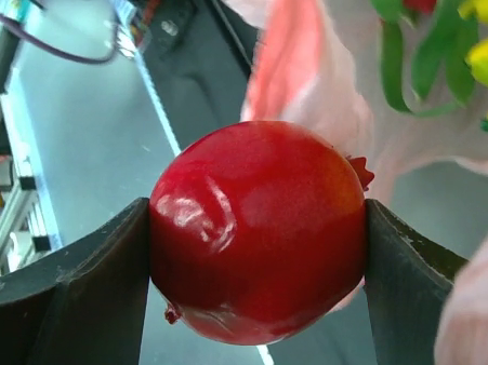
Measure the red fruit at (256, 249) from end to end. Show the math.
Actual size: about 6.4 cm
Opposite edges: (249, 344), (267, 121)
Size in pixels = sqrt((267 - 249)^2 + (344 - 121)^2) = 224 px
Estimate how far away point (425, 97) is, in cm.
26.3
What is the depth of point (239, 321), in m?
0.11
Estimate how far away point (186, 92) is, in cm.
44.1
